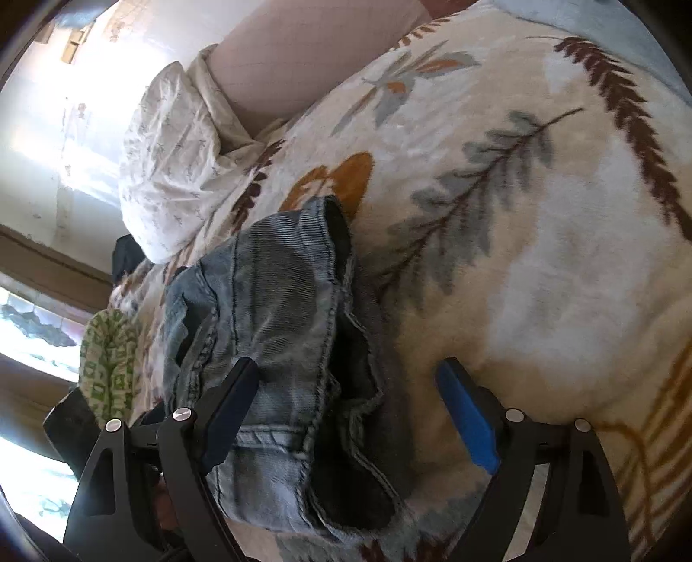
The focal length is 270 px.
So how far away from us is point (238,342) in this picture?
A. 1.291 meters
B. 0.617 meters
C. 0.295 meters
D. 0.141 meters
D.
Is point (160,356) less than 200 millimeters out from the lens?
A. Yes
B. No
B.
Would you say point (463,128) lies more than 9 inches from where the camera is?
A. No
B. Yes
A.
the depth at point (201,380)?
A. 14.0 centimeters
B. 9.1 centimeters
A.
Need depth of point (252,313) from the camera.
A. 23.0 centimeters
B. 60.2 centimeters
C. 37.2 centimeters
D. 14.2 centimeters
D.
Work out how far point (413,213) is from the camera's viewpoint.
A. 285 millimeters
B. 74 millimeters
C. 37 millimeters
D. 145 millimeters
D.
